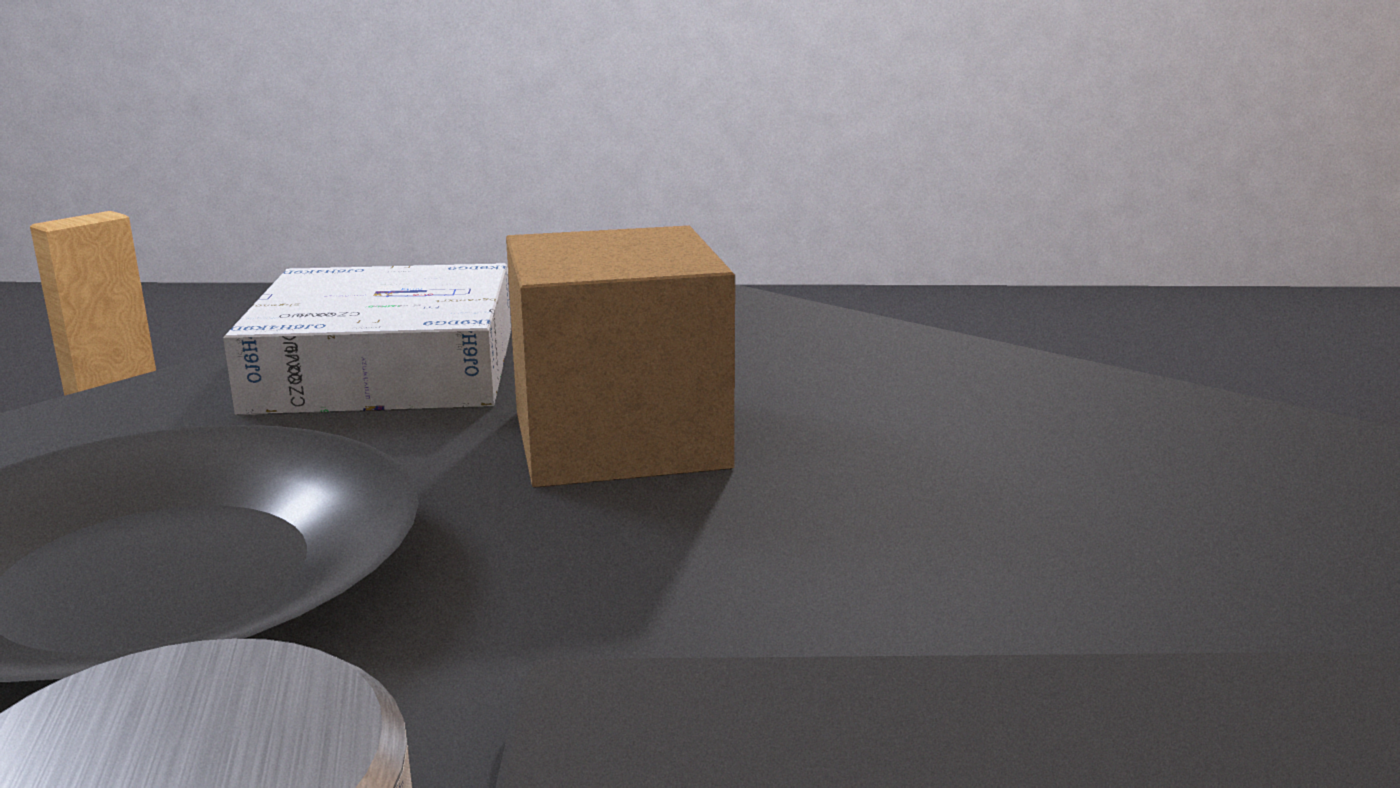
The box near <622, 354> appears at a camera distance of 39.4 cm.
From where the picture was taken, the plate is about 36.3 cm away.
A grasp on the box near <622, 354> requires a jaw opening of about 7.2 cm.
